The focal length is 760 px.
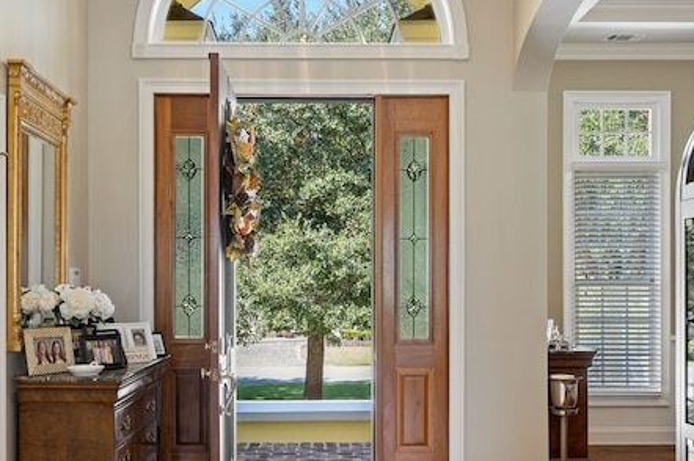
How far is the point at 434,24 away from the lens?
492cm

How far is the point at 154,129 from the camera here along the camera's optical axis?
473cm

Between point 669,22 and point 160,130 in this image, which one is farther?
point 669,22

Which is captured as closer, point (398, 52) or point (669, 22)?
point (398, 52)

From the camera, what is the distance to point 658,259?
6329 mm

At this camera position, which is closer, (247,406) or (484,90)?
(484,90)

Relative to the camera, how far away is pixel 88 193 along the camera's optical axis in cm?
463

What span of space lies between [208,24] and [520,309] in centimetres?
266

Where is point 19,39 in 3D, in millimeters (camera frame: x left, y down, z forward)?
(1494, -871, 3438)

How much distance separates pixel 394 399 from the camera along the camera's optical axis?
4.75 metres

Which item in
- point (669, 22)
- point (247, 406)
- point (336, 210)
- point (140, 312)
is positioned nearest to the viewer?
point (140, 312)

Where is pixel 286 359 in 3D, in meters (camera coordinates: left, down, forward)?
(0.74, 1.58, 9.21)

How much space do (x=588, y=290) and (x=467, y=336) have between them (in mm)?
1973

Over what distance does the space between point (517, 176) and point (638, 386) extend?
8.24 ft

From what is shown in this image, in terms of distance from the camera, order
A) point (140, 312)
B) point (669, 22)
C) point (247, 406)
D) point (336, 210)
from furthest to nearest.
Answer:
point (336, 210)
point (247, 406)
point (669, 22)
point (140, 312)

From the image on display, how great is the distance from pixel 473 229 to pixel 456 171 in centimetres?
37

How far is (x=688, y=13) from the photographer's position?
5825mm

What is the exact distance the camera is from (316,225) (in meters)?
8.68

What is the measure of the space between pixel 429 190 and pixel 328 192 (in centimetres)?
387

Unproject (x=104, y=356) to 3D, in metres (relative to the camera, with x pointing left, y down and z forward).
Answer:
(1.21, 0.63, 3.72)

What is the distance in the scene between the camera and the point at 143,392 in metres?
3.90

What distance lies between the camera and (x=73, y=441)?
10.8ft

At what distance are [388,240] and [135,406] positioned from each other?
187 centimetres
